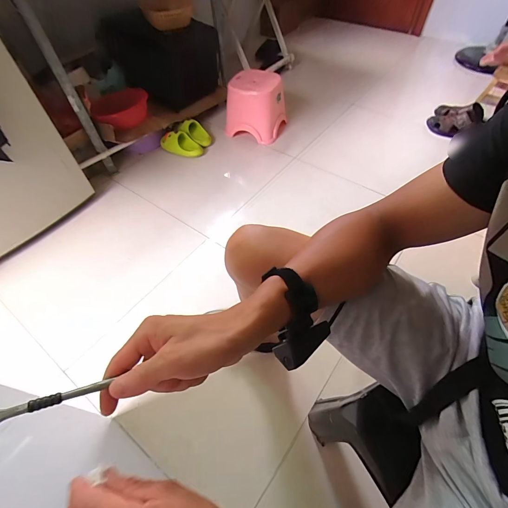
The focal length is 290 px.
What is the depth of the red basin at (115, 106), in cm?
124.5
